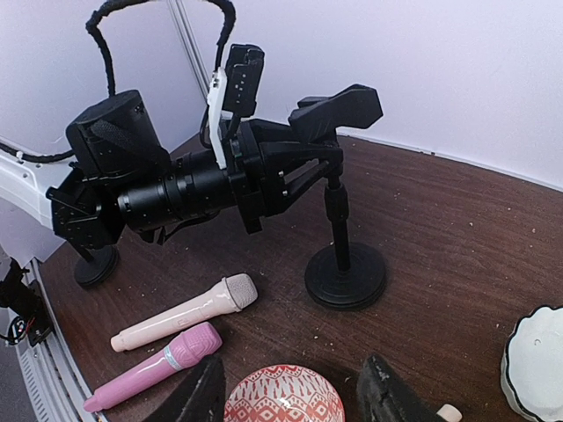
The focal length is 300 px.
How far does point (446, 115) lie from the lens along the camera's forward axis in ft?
1.676

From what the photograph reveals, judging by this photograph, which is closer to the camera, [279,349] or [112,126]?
[112,126]

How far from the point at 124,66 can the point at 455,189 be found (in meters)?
0.850

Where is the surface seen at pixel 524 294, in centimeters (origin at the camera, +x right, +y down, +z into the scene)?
(31.5, 11.3, 29.5)

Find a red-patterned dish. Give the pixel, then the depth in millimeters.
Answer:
(282,397), 278 millimeters

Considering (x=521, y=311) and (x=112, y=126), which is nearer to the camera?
(x=112, y=126)

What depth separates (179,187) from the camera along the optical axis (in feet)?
0.771

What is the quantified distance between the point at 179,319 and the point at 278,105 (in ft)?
2.004

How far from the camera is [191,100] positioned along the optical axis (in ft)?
2.928

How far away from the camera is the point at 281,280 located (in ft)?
1.366

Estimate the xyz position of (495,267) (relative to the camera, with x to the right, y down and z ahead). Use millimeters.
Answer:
(291, 81, 339)

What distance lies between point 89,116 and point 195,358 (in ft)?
0.939

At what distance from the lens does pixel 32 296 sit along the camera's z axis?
0.441 metres

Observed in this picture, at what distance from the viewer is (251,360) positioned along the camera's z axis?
0.333 metres

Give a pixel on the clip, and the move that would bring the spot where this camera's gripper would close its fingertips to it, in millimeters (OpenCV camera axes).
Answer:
(339, 106), offset (44, -142, 151)

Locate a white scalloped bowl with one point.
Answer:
[538, 366]

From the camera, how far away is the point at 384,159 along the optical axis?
56.9 cm

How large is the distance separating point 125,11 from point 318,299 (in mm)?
849

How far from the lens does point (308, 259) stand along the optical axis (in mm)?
432

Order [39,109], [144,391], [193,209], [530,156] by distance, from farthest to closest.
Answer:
[39,109]
[530,156]
[144,391]
[193,209]
